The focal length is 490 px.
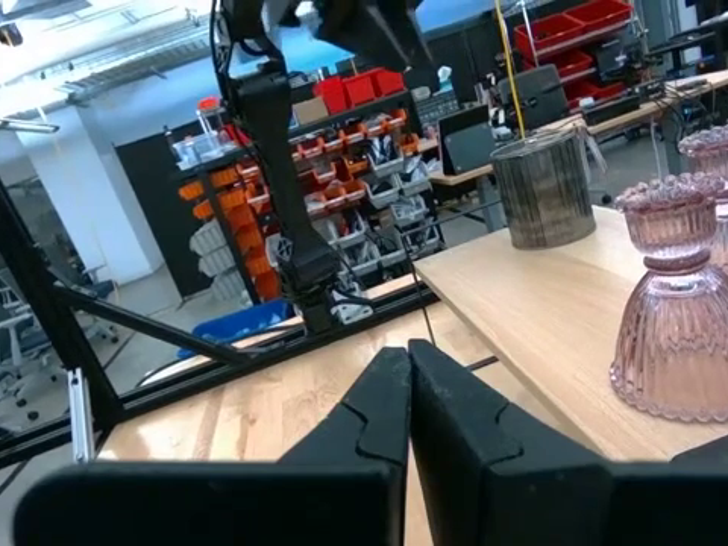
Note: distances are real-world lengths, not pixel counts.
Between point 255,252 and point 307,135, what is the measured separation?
2.472 feet

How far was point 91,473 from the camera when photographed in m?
0.03

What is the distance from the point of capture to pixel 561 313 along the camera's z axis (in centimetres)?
32.6

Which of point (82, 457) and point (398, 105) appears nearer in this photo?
point (82, 457)

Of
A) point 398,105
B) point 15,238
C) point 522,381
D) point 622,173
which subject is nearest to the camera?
point 522,381

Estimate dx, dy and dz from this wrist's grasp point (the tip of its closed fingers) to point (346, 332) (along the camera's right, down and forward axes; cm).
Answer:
(-3.8, 7.8, 68.3)

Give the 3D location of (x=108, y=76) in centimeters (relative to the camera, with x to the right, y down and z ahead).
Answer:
(-236.7, -181.9, 444.8)

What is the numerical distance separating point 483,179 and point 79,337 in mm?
2135

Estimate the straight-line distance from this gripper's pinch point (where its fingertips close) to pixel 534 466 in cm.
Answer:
5.5

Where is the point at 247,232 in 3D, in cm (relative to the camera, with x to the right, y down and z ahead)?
(-64.4, -22.3, 269.8)

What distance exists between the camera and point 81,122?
453.6 cm

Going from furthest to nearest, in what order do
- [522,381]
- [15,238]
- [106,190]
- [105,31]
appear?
[106,190] > [105,31] > [15,238] > [522,381]

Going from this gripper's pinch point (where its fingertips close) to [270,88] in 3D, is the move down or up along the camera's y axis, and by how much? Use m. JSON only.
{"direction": "up", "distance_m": 0.259}

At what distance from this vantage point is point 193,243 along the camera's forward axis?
2.86 metres

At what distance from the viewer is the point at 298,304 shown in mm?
787

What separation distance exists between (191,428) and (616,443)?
60.0 cm

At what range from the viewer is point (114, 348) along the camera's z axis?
3.63 metres

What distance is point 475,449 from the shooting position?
61 mm

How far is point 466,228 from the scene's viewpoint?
378.0 cm

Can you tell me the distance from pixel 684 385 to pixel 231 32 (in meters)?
0.59

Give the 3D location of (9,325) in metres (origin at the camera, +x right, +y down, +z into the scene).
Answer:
(-2.519, 0.372, 3.394)

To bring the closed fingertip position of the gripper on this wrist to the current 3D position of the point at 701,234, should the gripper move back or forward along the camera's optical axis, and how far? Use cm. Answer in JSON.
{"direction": "forward", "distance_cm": 8.6}

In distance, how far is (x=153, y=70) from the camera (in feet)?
14.82

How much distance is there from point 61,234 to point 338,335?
4.80 m

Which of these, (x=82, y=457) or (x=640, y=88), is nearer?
(x=82, y=457)

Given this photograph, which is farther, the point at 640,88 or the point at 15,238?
the point at 640,88

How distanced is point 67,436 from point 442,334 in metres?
0.62
